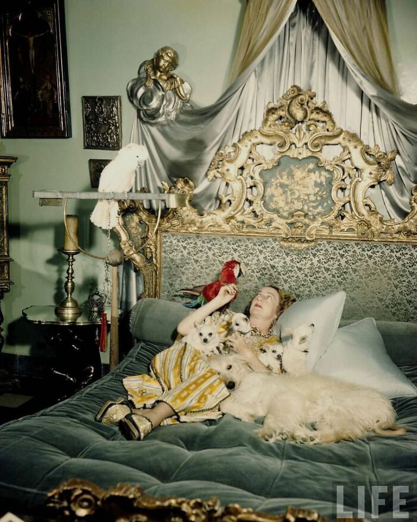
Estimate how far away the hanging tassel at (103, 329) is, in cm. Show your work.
Edges: (103, 311), (103, 352)
Real size ~ 24.4 cm
Size in the image = 352 - 311 = 41 px
Focal length ~ 510 px
Distance from the camera = focal length * real size / size in the image = 510 * 24.4 / 41 = 303.5 cm
